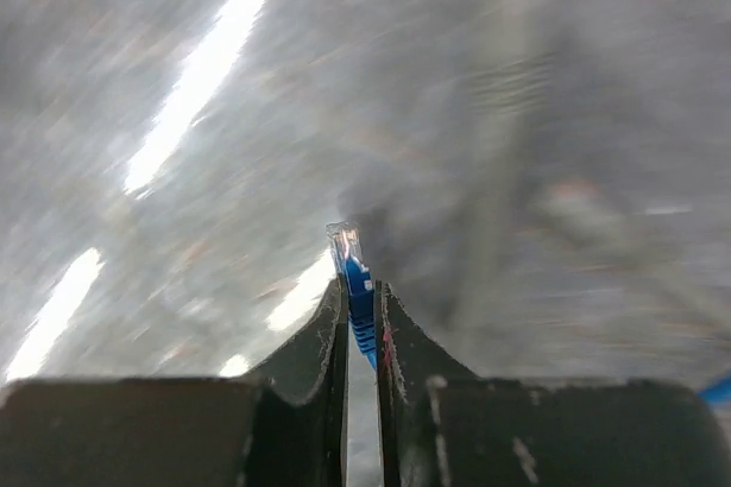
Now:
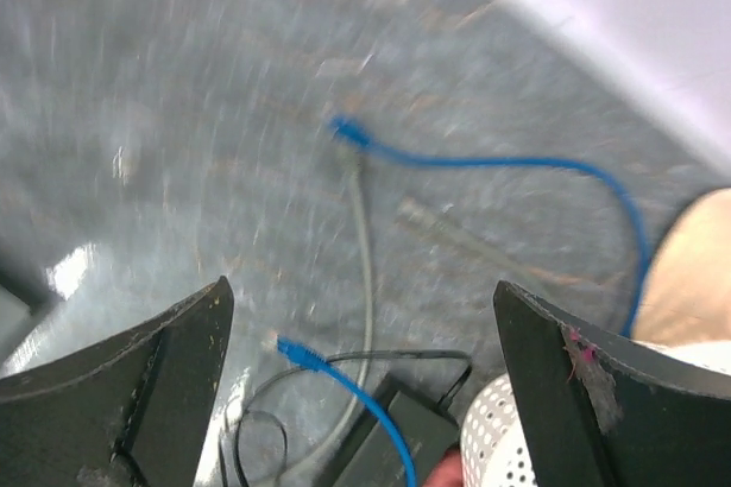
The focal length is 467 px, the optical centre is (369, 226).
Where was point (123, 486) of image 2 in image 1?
on the gripper
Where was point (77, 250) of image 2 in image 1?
out of view
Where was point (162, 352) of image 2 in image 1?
on the gripper
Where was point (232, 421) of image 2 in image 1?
hidden
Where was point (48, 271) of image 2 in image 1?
out of view
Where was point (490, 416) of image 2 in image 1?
out of view
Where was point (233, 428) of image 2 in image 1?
hidden
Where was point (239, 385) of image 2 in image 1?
hidden
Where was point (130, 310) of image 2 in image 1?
[10, 300]
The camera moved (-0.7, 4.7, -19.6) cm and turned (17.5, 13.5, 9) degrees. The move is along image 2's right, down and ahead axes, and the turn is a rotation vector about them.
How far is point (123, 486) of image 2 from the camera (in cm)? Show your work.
Same point in image 1: it moves with the camera, so can't triangulate
Depth ≈ 8.2 cm
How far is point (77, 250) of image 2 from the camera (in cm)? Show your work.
Same point in image 1: out of view, so can't triangulate
Depth ≈ 31.8 cm
